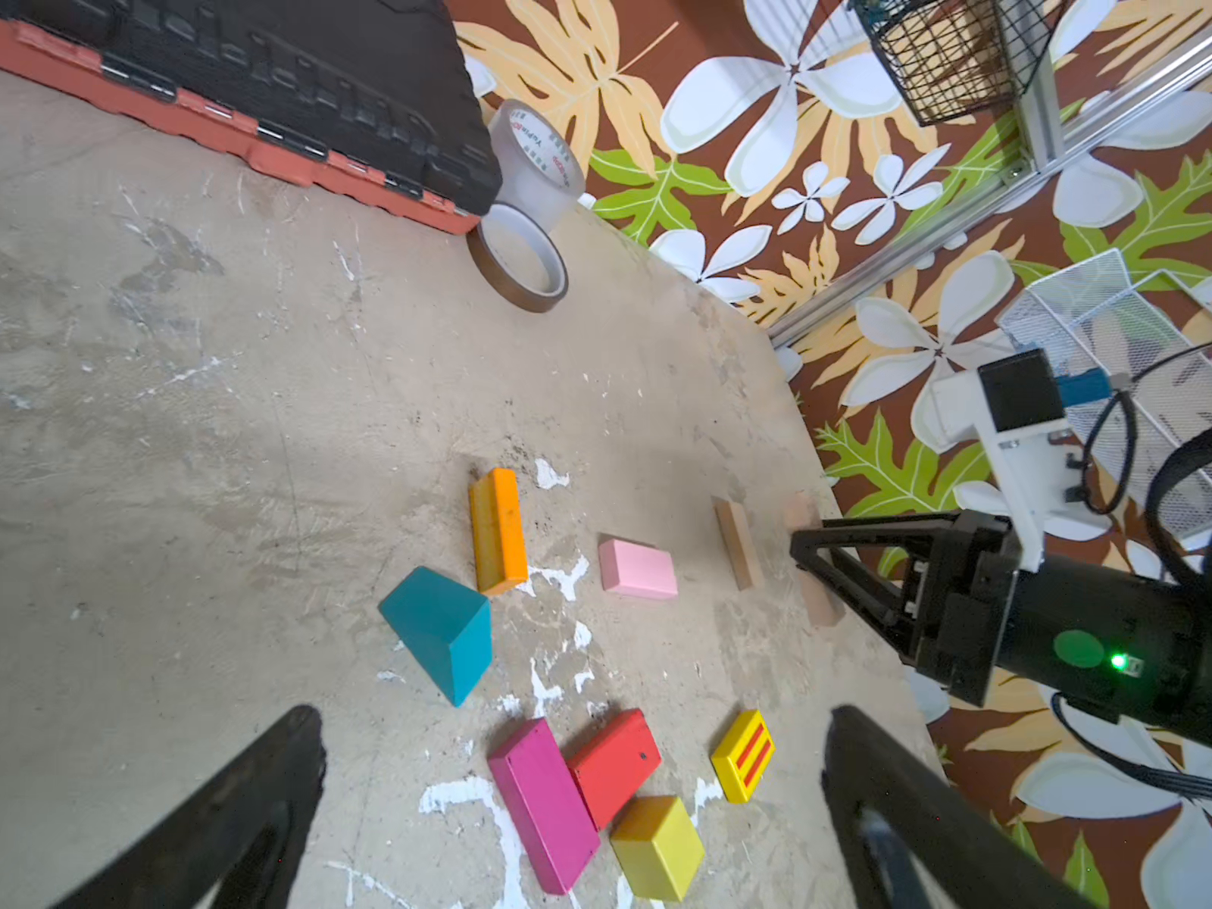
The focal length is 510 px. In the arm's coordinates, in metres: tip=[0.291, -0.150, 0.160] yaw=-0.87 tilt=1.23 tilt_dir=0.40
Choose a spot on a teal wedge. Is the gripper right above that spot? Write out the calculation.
Teal wedge: at (439, 629)
Going straight down, the gripper lands at: (294, 806)
Offset right in the image ≈ 0.035 m
Offset up in the image ≈ 0.061 m
Image right, in the arm's axes = (cos(yaw), sin(yaw)) = (cos(-0.87), sin(-0.87)) = (0.645, -0.764)
Image up, in the arm's axes = (-sin(yaw), cos(yaw)) = (0.764, 0.645)
Move = offset right · image right + offset up · image up = 0.035 · (0.645, -0.764) + 0.061 · (0.764, 0.645) = (0.069, 0.013) m
New position = tip + move = (0.291, -0.150) + (0.069, 0.013) = (0.360, -0.137) m
Length of the move = √(0.069² + 0.013²) = 0.070 m
Lined up (within 0.02 m)? 0.070 ≥ 0.02, so no
